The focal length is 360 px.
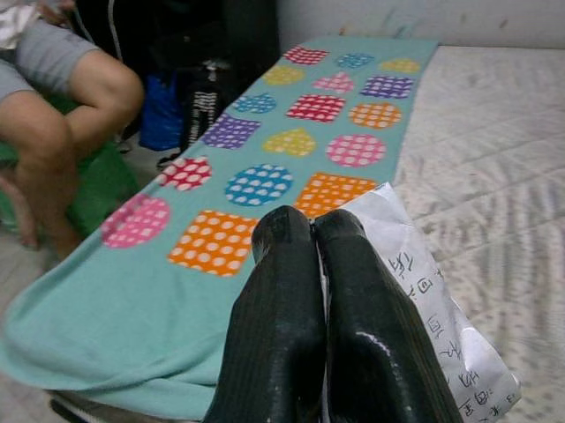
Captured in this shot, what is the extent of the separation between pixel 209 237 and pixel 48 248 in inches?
34.17

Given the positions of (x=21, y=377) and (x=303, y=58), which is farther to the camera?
(x=303, y=58)

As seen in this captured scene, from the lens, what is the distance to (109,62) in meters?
0.908

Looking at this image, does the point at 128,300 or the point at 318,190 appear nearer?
the point at 128,300

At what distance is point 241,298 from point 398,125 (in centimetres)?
85.5

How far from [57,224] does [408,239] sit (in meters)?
1.091

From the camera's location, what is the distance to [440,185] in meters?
0.667

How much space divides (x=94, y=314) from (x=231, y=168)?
0.385 metres

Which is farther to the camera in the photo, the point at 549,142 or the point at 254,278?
the point at 549,142

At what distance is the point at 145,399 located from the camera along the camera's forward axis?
0.421 meters

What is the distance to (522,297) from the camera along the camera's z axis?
47.9 cm

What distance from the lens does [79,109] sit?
35.61 inches

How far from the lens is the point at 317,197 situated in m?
0.675

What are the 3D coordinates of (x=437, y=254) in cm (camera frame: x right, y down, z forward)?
(24.2, 6.7, 54.8)

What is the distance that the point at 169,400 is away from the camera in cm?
41.6

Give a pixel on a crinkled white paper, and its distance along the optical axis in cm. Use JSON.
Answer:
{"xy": [424, 282], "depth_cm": 10.9}

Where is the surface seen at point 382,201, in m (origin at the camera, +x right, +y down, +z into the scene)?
(0.035, -0.003, 0.121)

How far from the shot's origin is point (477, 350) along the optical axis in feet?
0.340
